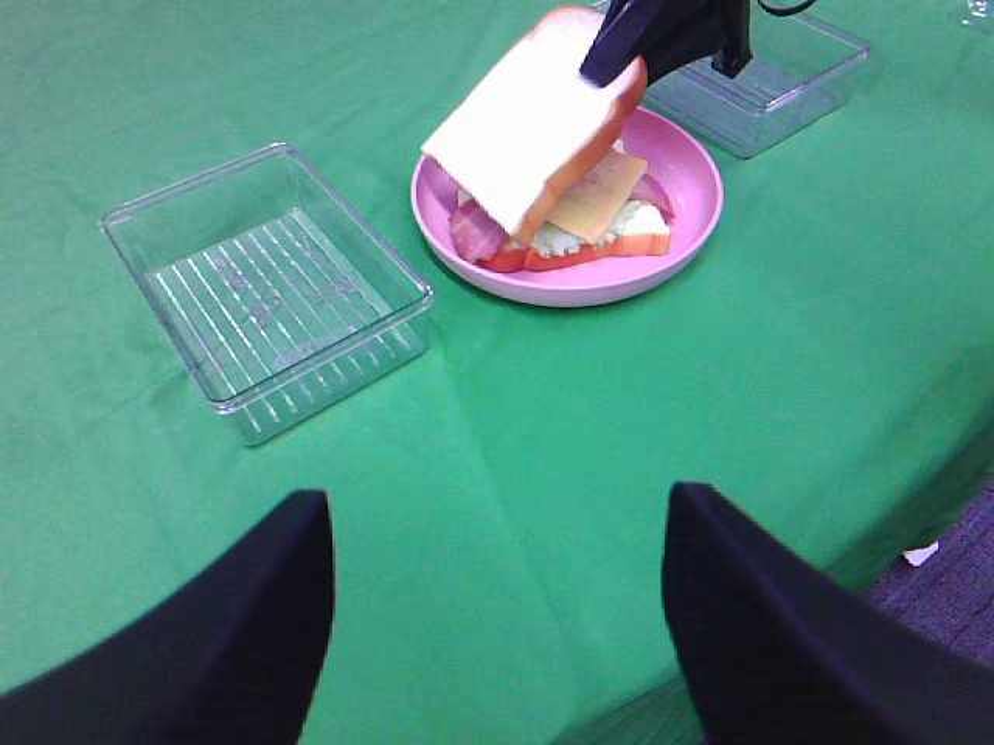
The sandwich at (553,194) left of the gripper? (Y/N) N.
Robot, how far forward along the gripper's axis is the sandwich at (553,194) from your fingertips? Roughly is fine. 14 inches.
